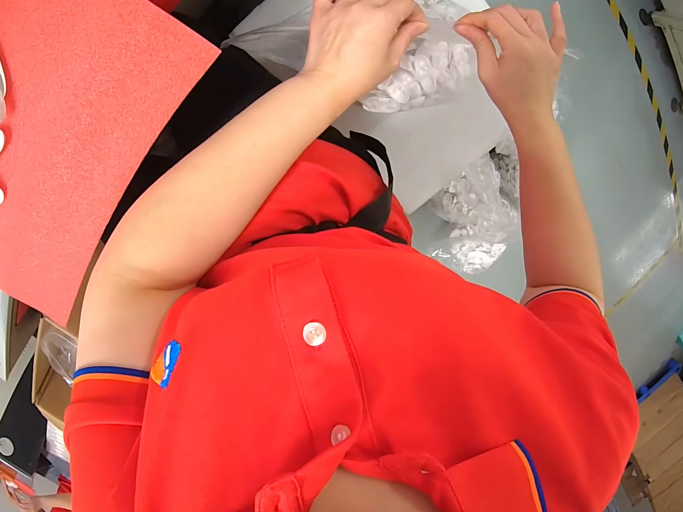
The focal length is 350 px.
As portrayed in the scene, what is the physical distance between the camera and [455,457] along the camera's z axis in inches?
5.59

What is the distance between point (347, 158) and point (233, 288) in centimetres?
22.9

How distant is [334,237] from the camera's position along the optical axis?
0.865 ft

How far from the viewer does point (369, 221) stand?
0.315m

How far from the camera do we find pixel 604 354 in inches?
7.36

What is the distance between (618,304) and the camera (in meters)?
1.504

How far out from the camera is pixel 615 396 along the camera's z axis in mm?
153

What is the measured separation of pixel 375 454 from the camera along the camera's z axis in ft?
0.478

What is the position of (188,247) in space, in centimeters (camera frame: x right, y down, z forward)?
(-10.2, -0.7, 21.3)

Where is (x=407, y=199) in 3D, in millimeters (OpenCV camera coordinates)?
(144, -124, 741)

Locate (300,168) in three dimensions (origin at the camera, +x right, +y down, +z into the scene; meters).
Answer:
(-0.036, -0.078, 0.301)

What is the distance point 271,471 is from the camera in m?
0.132

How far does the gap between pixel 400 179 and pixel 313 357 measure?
1.979 feet

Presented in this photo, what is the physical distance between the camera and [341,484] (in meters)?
0.144
